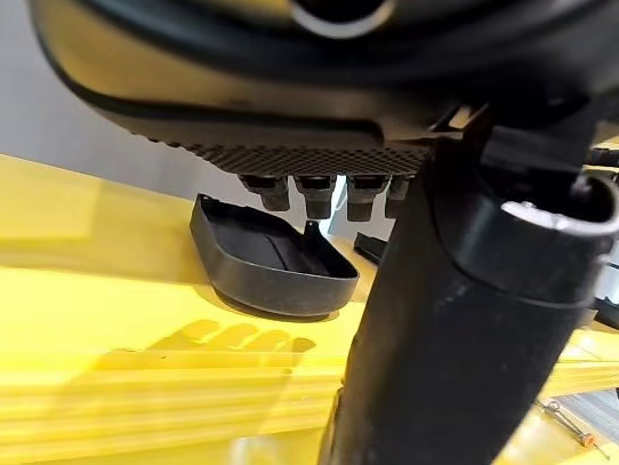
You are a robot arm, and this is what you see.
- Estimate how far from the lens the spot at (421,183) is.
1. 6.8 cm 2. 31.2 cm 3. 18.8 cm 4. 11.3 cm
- 1. 6.8 cm
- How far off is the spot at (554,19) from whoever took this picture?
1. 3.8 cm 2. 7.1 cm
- 1. 3.8 cm
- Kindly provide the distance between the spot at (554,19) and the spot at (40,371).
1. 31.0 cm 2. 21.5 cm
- 2. 21.5 cm
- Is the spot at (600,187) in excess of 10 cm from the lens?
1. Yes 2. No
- 2. No
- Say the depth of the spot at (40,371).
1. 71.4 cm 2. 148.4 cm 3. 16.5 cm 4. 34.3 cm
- 3. 16.5 cm
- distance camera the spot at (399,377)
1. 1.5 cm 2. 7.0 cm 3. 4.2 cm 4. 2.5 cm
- 2. 7.0 cm
